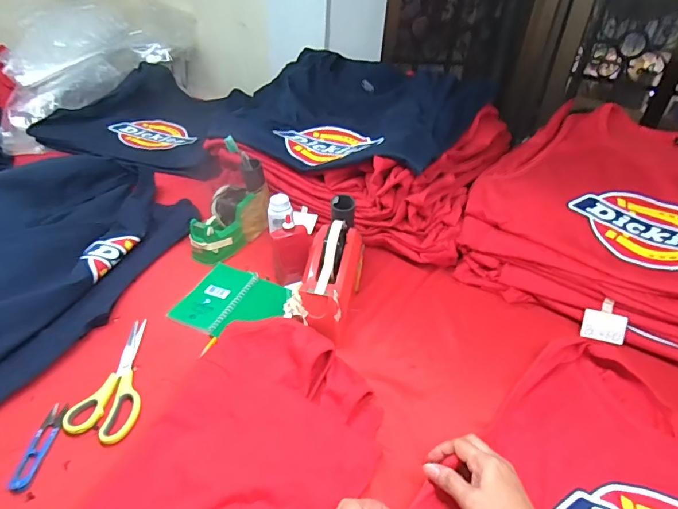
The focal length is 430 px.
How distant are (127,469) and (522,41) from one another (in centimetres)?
131.0

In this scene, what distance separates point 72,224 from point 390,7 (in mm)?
872

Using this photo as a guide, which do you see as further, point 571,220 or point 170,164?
point 170,164

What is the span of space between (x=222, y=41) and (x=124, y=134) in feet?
1.294

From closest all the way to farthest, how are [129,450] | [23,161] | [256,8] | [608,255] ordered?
1. [129,450]
2. [608,255]
3. [23,161]
4. [256,8]

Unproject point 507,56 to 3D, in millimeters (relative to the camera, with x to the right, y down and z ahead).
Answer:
(476, -560, 1216)

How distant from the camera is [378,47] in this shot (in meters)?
1.093

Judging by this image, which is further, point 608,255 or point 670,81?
point 670,81

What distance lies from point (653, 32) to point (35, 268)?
154.6 centimetres

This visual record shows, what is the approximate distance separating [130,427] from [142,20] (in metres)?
1.259

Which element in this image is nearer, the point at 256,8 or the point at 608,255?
the point at 608,255

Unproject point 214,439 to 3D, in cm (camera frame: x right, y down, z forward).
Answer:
(-14.0, 20.9, 48.5)

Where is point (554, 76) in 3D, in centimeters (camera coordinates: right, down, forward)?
(60.0, -49.3, 119.3)

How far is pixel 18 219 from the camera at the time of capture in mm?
752

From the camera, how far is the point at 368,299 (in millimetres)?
678

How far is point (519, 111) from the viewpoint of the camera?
1279 millimetres

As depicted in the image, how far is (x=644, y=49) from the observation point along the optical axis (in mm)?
1203

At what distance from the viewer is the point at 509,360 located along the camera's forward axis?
23.59 inches

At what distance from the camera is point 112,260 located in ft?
2.366

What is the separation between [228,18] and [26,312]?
3.160 feet

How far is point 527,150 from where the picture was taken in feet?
2.572

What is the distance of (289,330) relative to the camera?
56.6 centimetres

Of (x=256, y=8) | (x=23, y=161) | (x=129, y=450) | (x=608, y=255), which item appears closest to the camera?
(x=129, y=450)
